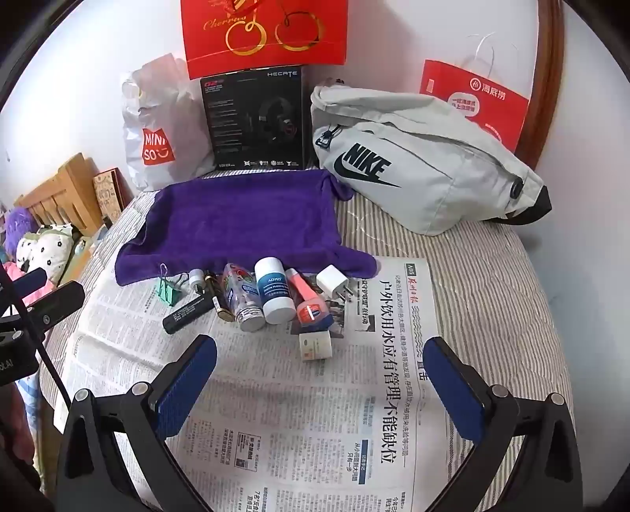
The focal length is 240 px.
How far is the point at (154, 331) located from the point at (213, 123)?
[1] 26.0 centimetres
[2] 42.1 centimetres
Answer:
[2]
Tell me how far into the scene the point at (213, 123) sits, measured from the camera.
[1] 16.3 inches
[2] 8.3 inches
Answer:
[1]
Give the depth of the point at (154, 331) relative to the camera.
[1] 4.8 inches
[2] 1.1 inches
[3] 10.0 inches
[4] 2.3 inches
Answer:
[3]
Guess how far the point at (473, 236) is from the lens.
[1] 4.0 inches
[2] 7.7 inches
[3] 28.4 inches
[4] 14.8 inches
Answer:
[4]
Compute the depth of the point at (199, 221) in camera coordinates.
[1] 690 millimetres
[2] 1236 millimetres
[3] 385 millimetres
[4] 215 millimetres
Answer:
[3]
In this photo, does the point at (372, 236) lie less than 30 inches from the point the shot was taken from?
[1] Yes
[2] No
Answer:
[1]
